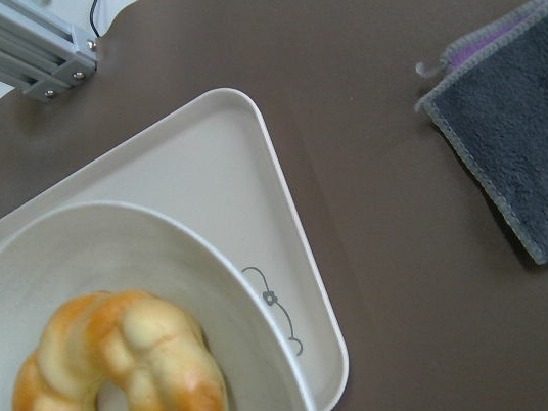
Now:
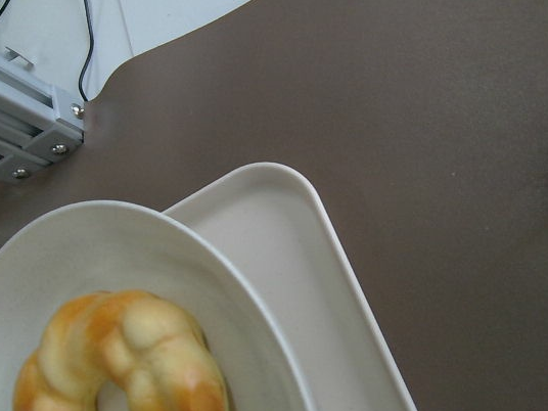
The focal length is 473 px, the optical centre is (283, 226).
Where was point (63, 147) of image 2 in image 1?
[82, 74]
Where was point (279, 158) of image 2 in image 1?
[236, 85]
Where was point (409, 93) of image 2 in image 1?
[327, 39]
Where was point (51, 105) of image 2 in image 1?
[71, 41]
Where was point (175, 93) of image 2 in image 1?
[164, 33]
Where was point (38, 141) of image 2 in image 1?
[62, 69]
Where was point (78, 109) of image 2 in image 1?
[91, 44]
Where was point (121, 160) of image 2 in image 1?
[124, 84]
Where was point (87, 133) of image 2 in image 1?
[99, 63]
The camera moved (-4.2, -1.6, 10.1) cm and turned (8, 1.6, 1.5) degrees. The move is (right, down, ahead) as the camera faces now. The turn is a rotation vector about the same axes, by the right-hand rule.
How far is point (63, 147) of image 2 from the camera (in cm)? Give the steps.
In image 1: (82, 74)
Lens distortion: small
Without the rotation = (82, 74) rotated by (-8, -1.6, -1.5) degrees = (70, 148)
Parallax in x = 70 − 63 = 7 px, too small to triangulate
Depth ≈ 29.2 cm
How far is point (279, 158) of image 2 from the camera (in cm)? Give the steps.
In image 1: (236, 85)
Lens distortion: small
Without the rotation = (236, 85) rotated by (-8, -1.6, -1.5) degrees = (222, 156)
Parallax in x = 222 − 279 = -57 px
Pixels from centre = 222 − 283 = -61 px
Depth = (focal length × move right − pixels from centre × move ahead) ÷ parallax = (473 × (-4.2) − (-61) × 10.1) ÷ (-57) = (-1986.6 − (-616.1)) ÷ (-57) = -1370.5 ÷ (-57) = 24.0 cm
